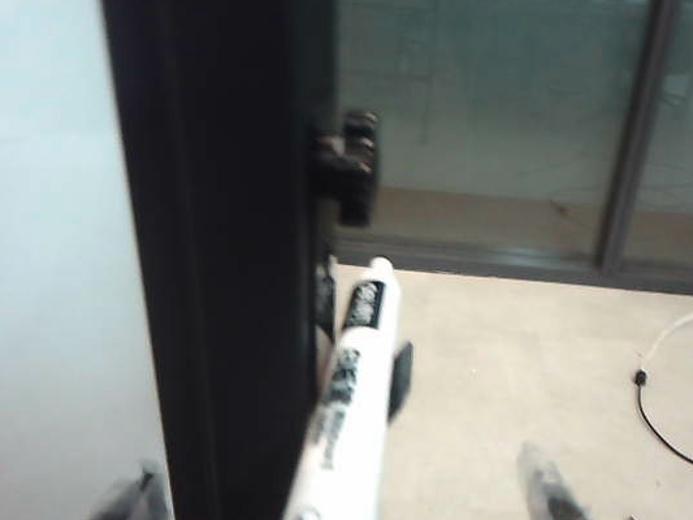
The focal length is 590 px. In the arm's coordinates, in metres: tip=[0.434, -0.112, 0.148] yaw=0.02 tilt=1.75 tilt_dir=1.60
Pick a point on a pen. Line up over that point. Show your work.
Pen: at (345, 427)
Spot straight below the gripper: (346, 482)
Error right in the image ≈ -0.002 m
Error up in the image ≈ 0.012 m
Image right, in the arm's axes = (cos(yaw), sin(yaw)) = (cos(0.02), sin(0.02)) = (1.000, 0.020)
Image up, in the arm's axes = (-sin(yaw), cos(yaw)) = (-0.020, 1.000)
Move = error right × image right + error up × image up = -0.002 × (1.000, 0.020) + 0.012 × (-0.020, 1.000) = (-0.002, 0.012) m
New position = tip + move = (0.434, -0.112) + (-0.002, 0.012) = (0.432, -0.100) m
Length of the move = √((-0.002)² + 0.012²) = 0.012 m
Lined up before the move (within 0.02 m)? 0.012 < 0.02, so yes
